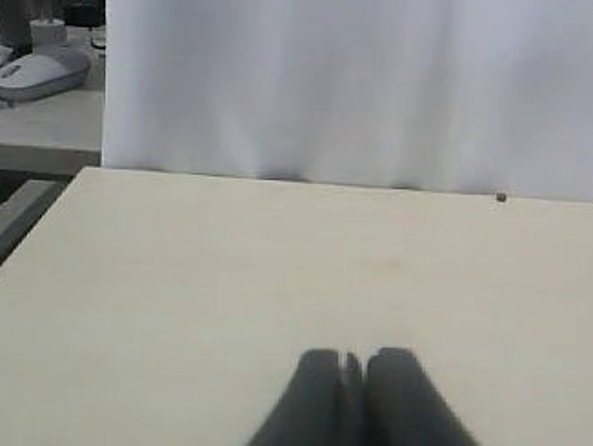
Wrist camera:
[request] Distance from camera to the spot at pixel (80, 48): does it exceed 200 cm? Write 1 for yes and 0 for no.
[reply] 0
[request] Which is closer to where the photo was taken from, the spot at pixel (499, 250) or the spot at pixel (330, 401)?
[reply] The spot at pixel (330, 401)
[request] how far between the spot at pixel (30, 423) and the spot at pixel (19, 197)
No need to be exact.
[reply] 64 cm
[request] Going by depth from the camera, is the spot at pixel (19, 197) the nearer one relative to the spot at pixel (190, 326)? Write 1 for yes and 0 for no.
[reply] 0
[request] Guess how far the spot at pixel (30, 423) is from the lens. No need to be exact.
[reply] 44 cm
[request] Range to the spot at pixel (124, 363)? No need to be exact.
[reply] 48 cm
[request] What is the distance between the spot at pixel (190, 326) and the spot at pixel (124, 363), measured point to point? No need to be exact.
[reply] 5 cm
